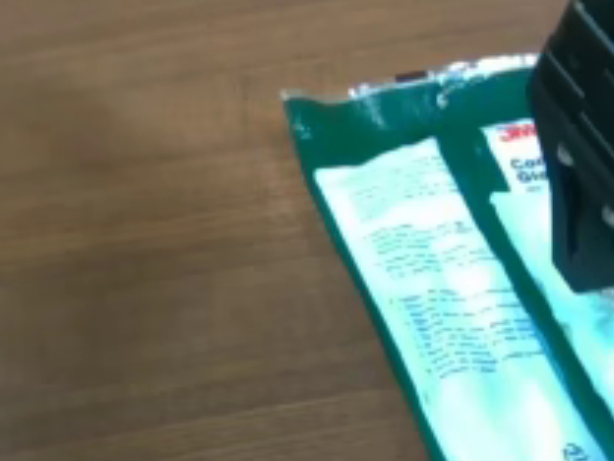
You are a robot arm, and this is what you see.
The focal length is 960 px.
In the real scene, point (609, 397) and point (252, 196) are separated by 7 inches, point to point.
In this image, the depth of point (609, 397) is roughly 13 inches.
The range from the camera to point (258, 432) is 13 inches.
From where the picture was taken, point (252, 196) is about 16 inches away.
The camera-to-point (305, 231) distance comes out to 16 inches.
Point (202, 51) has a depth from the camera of 19 inches.
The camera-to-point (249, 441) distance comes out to 13 inches.
